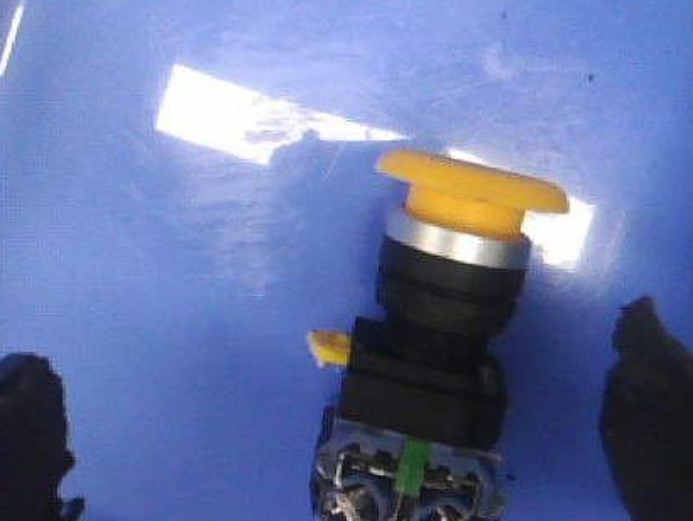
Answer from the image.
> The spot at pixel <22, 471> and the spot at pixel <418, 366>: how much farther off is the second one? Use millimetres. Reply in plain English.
In this image, the spot at pixel <418, 366> is behind the spot at pixel <22, 471> by roughly 67 mm.
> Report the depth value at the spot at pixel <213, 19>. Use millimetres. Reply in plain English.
Relative to the camera, the spot at pixel <213, 19> sits at a depth of 188 mm.
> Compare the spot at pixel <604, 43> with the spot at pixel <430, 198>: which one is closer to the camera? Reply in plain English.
When the spot at pixel <604, 43> and the spot at pixel <430, 198> are compared by distance to the camera, the closer is the spot at pixel <430, 198>.
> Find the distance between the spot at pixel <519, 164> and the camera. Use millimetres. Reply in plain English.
The camera is separated from the spot at pixel <519, 164> by 188 mm.
